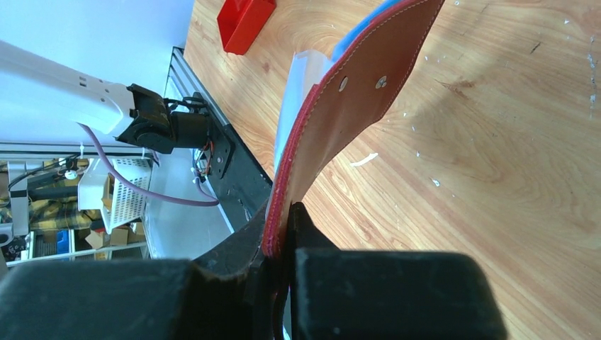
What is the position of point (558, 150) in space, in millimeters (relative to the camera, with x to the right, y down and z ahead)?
(150, -10, 172)

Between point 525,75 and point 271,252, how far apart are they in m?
0.20

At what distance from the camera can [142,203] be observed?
934 mm

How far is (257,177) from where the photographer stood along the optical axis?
16.87 inches

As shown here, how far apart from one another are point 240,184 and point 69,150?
549 millimetres

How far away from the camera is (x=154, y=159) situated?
2.771 feet

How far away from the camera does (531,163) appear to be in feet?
0.60

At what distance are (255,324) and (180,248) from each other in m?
0.71

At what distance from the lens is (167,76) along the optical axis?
75.8cm

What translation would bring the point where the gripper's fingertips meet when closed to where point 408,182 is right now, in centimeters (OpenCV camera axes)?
(9.6, -0.6, 9.8)

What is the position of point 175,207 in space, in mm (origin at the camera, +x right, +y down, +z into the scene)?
(-291, 93, 724)

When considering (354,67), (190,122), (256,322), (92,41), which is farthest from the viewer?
(92,41)

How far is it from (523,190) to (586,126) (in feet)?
0.15

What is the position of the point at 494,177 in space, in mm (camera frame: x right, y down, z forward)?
(129, 6, 198)

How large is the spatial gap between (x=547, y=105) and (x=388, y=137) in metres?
0.11

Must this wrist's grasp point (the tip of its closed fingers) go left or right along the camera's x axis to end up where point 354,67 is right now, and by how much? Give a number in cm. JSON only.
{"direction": "right", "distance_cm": 2.9}

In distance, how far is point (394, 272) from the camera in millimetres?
33

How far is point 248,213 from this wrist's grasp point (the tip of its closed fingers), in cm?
30.3

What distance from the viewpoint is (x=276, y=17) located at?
390 millimetres

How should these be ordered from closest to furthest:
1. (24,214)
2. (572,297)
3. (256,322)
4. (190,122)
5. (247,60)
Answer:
(256,322) < (572,297) < (247,60) < (190,122) < (24,214)

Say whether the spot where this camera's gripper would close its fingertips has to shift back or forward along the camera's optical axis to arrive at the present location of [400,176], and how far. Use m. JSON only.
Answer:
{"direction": "forward", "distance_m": 0.103}

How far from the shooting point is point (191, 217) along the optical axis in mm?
638

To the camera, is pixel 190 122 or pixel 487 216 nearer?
pixel 487 216

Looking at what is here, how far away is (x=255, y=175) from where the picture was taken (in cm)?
43.3

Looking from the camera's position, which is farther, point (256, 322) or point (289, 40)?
point (289, 40)

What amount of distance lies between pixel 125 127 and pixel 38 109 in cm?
9.6

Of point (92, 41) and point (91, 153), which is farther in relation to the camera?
point (91, 153)
